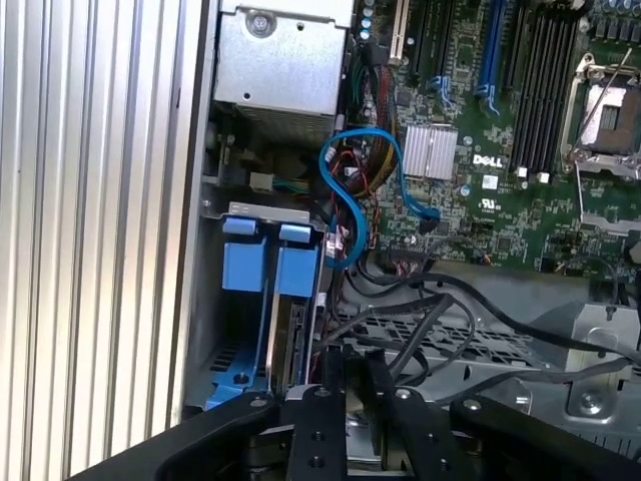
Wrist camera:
Estimate the true distance between the disk at (297, 276) and the point at (100, 176). [metres] Answer in a sentence.
=> A straight line from the disk at (297, 276) to the point at (100, 176) would be 0.241 metres long.
How far does the camera sit from the small silver heat sink at (430, 153)? [metres] Answer in a sentence.
=> As far as I can tell, the small silver heat sink at (430, 153) is 0.343 metres from the camera.
Is the point at (100, 176) nearer the camera than the point at (196, 333), or is it the reverse? Answer in a sentence.
=> Of the point at (100, 176) and the point at (196, 333), the camera is closer to the point at (196, 333).
i need the depth for the disk at (297, 276)
[metres] Answer in a sentence.
=> The camera is separated from the disk at (297, 276) by 0.220 metres.
